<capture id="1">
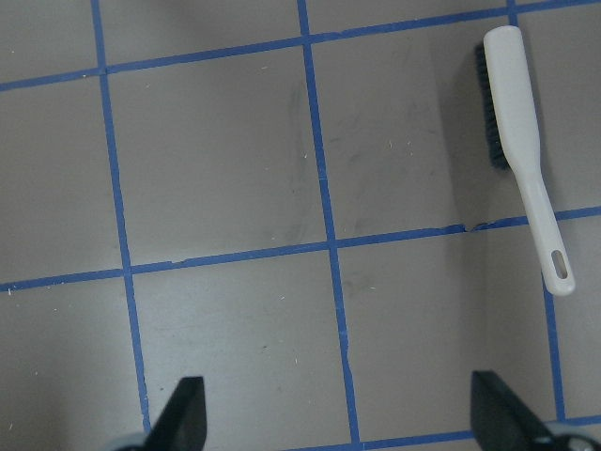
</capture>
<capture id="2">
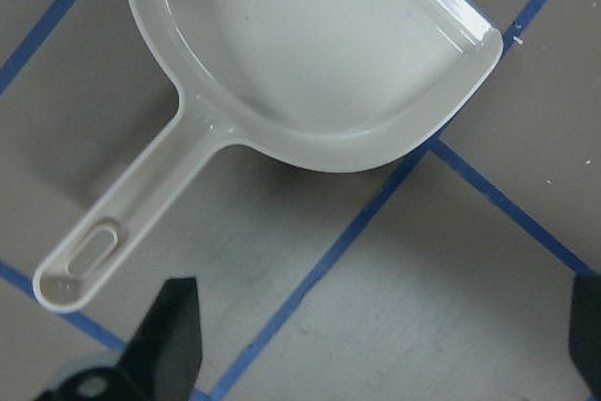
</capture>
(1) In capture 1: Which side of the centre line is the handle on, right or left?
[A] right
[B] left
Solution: A
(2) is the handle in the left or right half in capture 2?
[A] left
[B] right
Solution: A
